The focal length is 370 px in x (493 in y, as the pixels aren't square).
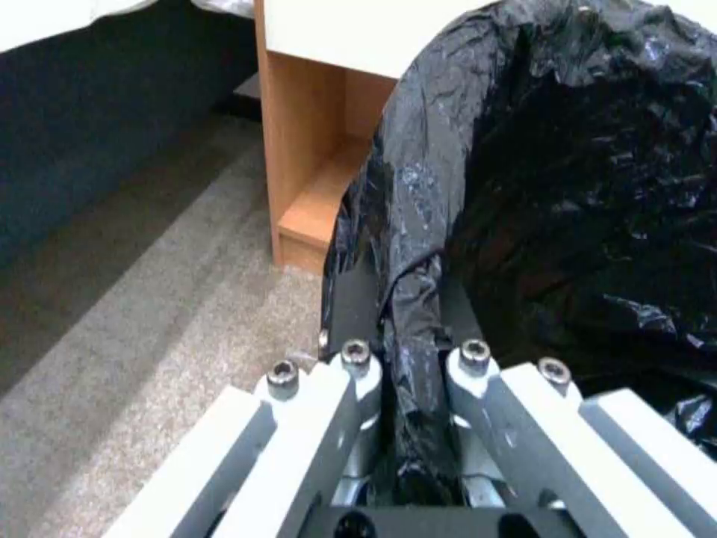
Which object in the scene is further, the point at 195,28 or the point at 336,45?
the point at 195,28

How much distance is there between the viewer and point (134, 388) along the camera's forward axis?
483 mm

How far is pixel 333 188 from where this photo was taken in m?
0.660

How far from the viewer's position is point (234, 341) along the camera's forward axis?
53.8 centimetres

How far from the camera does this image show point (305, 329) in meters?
0.558

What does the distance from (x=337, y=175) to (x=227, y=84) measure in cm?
22.1

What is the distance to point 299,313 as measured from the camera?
576 millimetres

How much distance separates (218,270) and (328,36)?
1.158 ft

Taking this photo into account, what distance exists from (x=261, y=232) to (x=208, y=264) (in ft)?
0.350

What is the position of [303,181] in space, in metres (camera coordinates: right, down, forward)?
(-0.095, -0.114, 0.645)

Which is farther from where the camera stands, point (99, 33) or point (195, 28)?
point (195, 28)

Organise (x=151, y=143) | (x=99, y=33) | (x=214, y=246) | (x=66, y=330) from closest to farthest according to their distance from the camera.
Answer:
(x=99, y=33), (x=151, y=143), (x=66, y=330), (x=214, y=246)

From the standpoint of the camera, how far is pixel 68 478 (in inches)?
16.17

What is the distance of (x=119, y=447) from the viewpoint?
1.426 ft

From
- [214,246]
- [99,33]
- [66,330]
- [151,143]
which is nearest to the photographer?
[99,33]

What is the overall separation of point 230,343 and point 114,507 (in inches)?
7.78

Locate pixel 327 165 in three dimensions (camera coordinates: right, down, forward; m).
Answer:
(-0.058, -0.149, 0.708)

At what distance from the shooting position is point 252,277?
2.028ft

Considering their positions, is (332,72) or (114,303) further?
(332,72)

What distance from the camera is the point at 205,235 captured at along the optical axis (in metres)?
0.679

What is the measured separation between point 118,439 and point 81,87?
0.303 metres

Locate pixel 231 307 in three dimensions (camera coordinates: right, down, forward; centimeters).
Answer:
(-19.8, 4.7, 57.5)

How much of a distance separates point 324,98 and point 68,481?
54.9 cm
